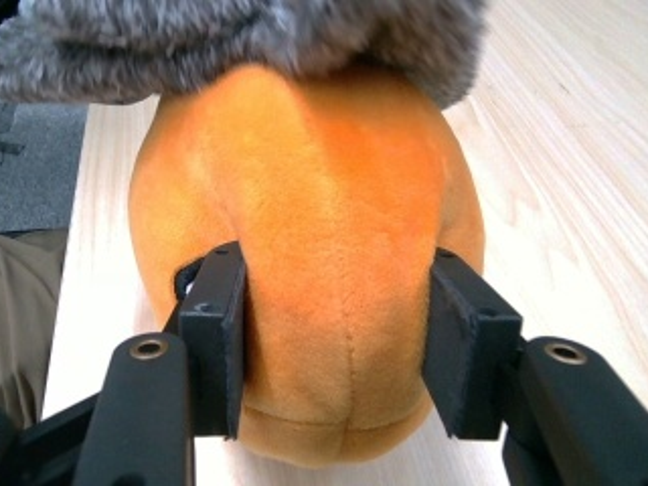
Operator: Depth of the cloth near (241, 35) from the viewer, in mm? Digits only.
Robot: 90
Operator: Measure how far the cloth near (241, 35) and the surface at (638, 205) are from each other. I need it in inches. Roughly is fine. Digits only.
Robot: 11
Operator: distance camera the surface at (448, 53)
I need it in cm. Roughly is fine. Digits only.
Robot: 11
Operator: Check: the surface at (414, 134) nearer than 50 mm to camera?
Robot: no
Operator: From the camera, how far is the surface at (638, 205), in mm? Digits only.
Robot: 276
